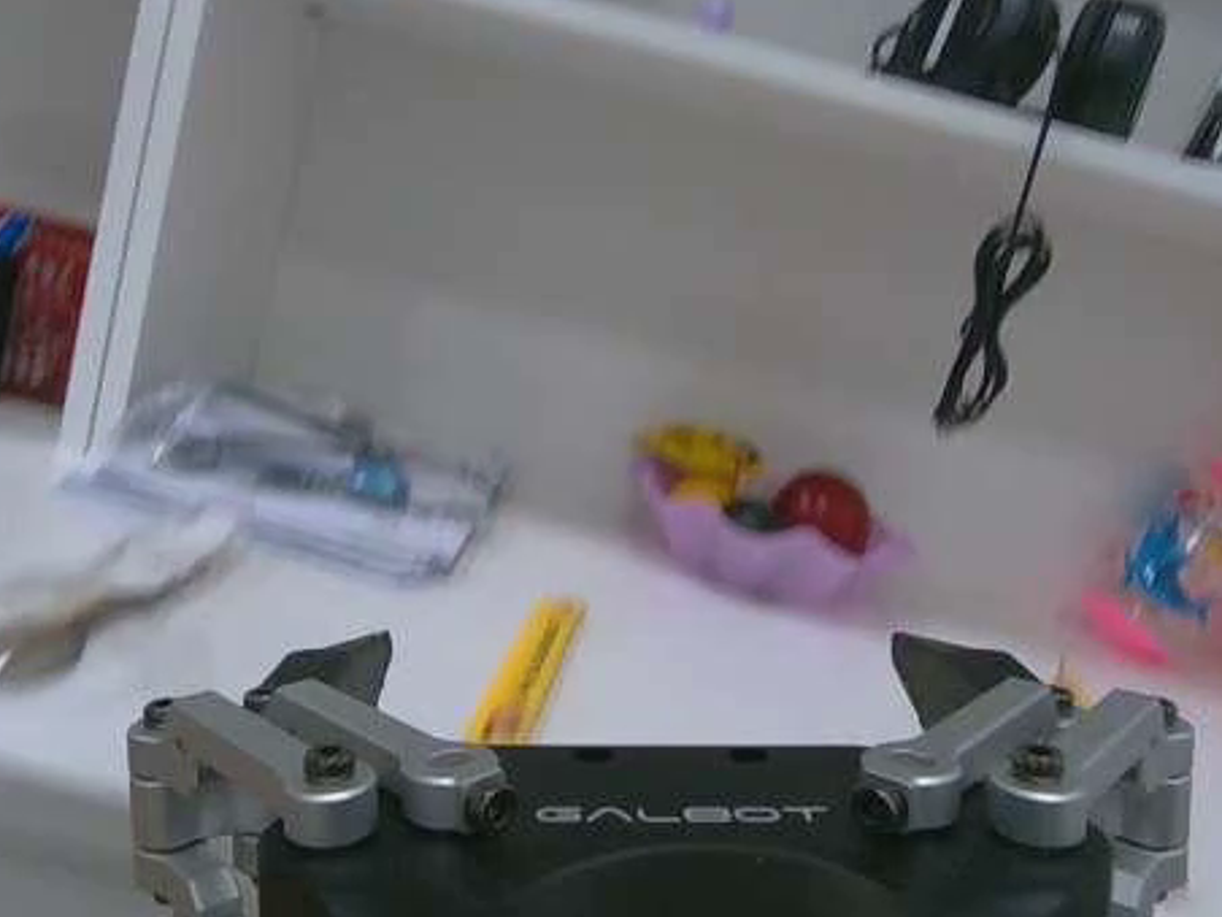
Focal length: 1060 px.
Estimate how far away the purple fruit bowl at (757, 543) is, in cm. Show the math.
Actual size: about 16.1 cm
Edge pixels: (653, 516), (878, 576)
Apparent size = sqrt((878 - 653)^2 + (576 - 516)^2) = 233 px
Distance from the camera = focal length * actual size / apparent size = 1060 * 16.1 / 233 = 73.2 cm
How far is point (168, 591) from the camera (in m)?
0.48
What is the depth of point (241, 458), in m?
0.65
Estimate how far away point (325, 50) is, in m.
0.86
